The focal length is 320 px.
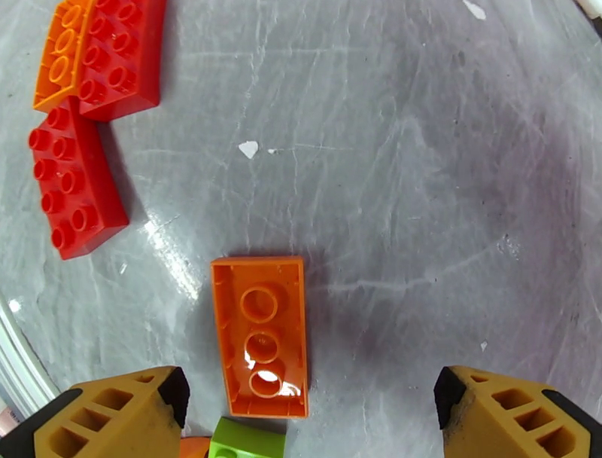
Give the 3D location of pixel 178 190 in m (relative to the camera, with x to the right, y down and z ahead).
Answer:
(-0.050, -0.016, 0.116)

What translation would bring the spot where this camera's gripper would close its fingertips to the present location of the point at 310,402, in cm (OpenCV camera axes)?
(-0.1, 2.5, 3.3)

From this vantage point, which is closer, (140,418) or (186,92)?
(140,418)

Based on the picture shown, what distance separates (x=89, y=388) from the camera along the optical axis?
62 millimetres

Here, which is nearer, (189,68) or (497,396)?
(497,396)

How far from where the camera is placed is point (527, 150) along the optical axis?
0.111m

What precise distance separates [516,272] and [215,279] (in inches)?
4.92

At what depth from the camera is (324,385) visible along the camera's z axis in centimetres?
12.2

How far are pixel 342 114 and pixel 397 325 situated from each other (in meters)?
0.084

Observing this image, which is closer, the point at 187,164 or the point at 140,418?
the point at 140,418

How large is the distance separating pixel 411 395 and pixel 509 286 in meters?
0.065

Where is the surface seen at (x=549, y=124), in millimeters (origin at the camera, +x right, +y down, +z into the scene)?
(117, -51, 109)

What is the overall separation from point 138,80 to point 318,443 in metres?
0.174

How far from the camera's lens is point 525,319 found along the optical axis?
118mm

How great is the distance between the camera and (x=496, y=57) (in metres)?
0.107

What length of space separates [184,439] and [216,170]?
131 millimetres

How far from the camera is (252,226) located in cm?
11.6

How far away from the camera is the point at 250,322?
4.30 inches

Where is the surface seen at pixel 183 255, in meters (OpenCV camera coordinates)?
(-0.049, 0.009, 0.118)

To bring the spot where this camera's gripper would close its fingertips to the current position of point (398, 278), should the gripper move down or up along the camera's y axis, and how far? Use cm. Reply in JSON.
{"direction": "up", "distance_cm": 3.1}

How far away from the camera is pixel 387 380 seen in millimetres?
121

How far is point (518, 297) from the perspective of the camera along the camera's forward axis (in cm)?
11.7

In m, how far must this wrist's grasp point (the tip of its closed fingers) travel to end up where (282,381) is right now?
0.022

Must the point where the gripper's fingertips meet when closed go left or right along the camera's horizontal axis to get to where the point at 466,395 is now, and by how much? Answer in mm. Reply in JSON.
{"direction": "right", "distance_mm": 42}

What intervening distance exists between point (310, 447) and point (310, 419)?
0.019 m
